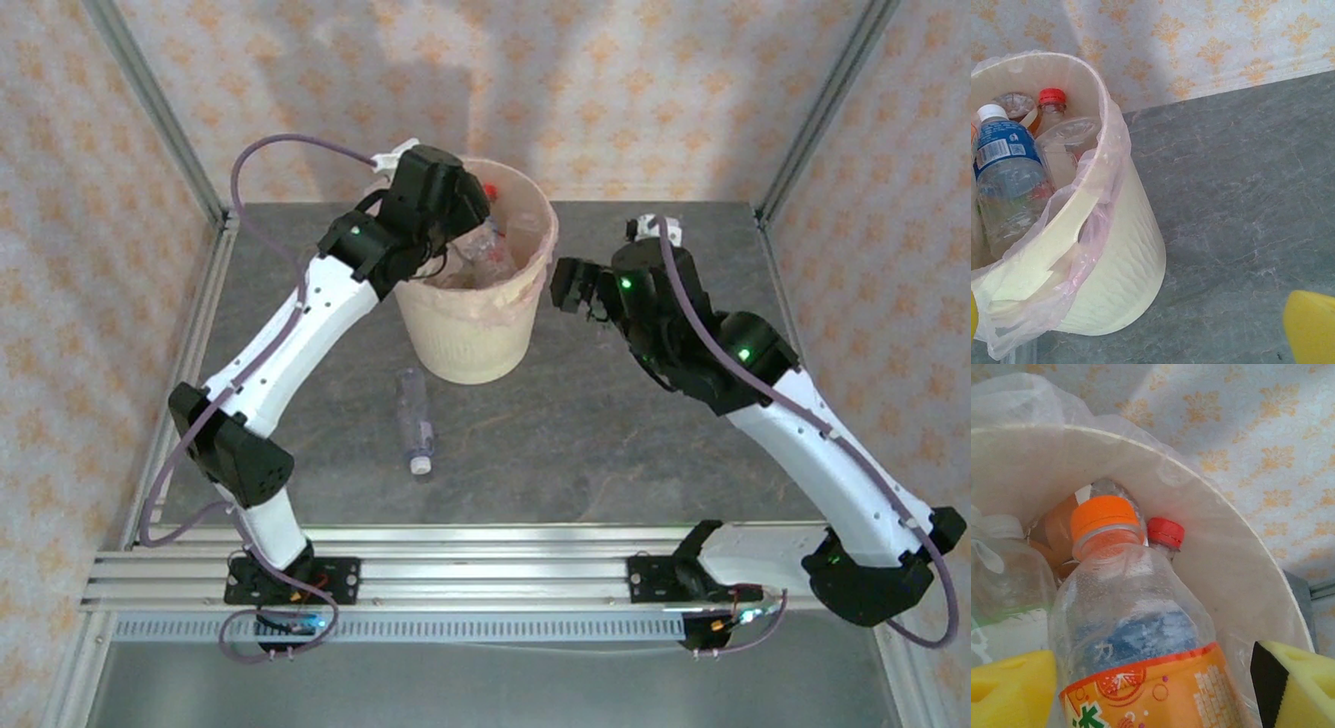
The bin located at (1118, 262) lies roughly 209mm from the fingertips.
The approach-axis offset between the TCP and the blue-labelled bottle located at (1007, 174) is 167mm.
The TCP must translate sideways to align with the blue-labelled bottle located at (1007, 174), by 101mm to the left.
